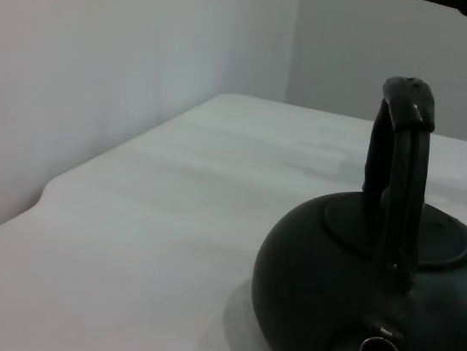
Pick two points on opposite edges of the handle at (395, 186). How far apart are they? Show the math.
Real size ~ 9.4 cm
Endpoints: (385, 271), (408, 79)
Apparent size = sqrt((408 - 385)**2 + (271 - 79)**2) = 193 px
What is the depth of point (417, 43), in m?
0.793
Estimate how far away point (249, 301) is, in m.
0.349
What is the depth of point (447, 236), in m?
0.261
